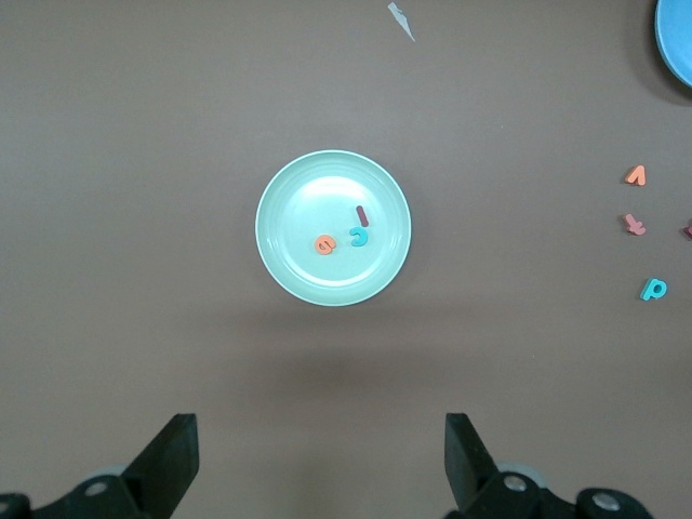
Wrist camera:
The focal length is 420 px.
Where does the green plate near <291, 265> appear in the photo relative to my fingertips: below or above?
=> The green plate near <291, 265> appears above the fingertips in the photo.
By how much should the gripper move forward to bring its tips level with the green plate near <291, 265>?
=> About 0.385 metres.
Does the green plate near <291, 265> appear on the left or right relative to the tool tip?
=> I'm going with left.
